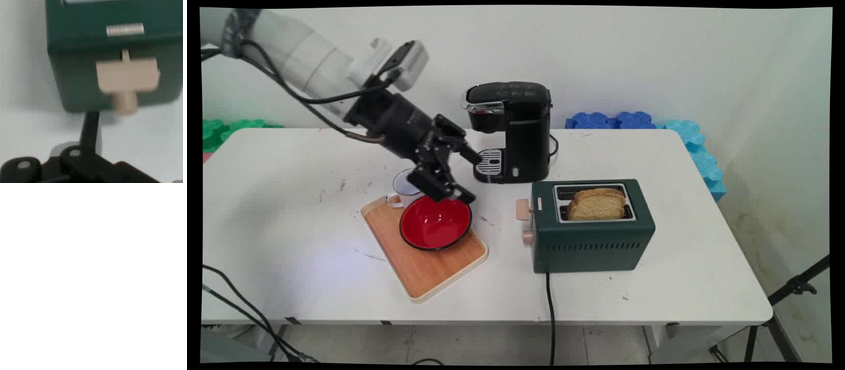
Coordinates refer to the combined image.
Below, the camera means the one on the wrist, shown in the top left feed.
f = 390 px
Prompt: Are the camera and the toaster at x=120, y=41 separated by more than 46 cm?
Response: nope

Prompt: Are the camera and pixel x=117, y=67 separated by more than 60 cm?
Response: nope

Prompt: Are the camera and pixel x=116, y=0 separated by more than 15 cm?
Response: yep

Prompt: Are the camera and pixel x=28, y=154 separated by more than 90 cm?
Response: nope

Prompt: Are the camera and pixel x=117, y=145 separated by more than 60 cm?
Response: nope

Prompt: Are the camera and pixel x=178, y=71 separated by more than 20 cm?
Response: yep

